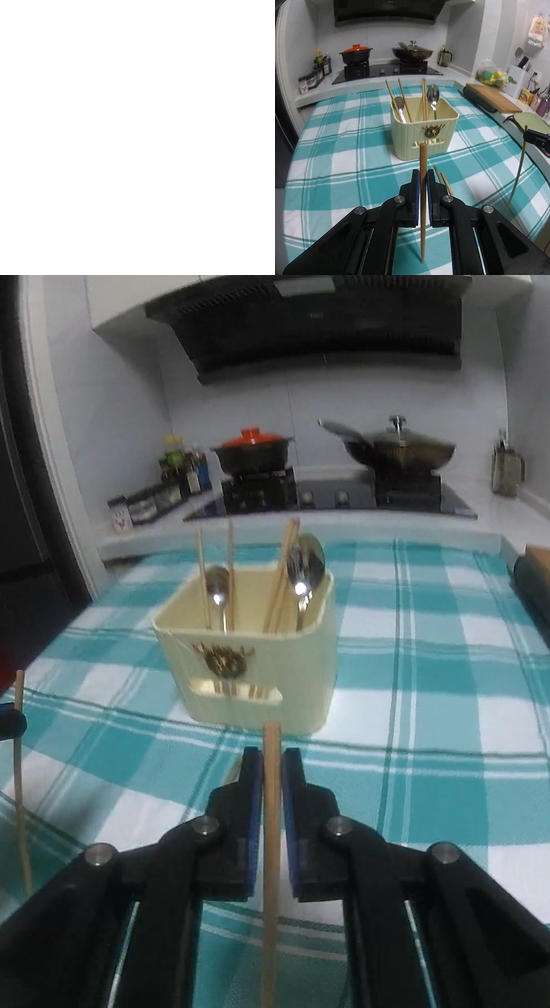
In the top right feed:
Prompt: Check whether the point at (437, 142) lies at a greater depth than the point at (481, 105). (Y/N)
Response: N

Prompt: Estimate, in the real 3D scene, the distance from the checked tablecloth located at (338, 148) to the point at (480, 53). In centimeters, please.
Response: 109.8 cm

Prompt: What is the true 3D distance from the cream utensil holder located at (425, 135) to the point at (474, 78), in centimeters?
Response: 90.8 cm

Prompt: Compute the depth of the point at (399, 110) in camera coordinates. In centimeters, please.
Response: 35.5 cm

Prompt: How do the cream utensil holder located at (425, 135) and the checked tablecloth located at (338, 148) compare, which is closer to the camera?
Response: the cream utensil holder

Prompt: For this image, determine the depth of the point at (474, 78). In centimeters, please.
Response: 90.9 cm

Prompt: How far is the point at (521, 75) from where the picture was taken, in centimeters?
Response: 61.1 cm

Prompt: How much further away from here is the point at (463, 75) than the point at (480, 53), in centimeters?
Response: 18.2 cm

